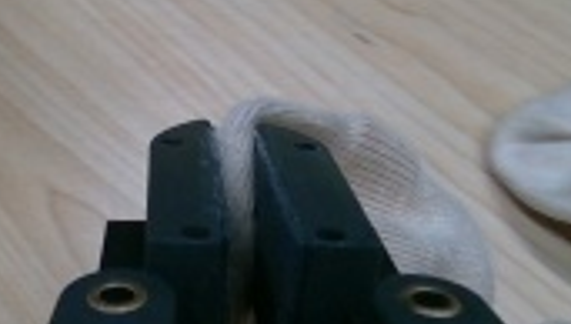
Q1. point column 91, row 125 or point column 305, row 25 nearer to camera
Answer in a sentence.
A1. Point column 91, row 125 is nearer the lens.

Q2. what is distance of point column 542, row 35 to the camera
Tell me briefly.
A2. Estimated at 24.3 cm.

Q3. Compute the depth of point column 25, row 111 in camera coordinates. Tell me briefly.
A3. Roughly 19.5 cm.

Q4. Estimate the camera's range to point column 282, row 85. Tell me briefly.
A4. Estimated at 21.5 cm.

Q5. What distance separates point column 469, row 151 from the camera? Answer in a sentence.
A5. Its depth is about 20.8 cm.

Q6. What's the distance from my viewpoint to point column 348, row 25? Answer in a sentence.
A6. Its depth is about 23.5 cm.

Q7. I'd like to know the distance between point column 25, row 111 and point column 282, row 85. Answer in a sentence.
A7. I get 7.4 cm.

